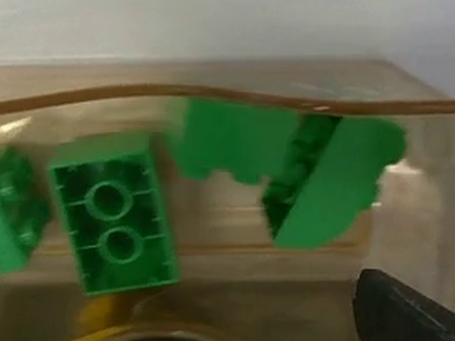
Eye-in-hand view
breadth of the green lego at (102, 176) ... 32 millimetres.
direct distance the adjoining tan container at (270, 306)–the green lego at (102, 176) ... 83 millimetres.
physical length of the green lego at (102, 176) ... 50 millimetres.
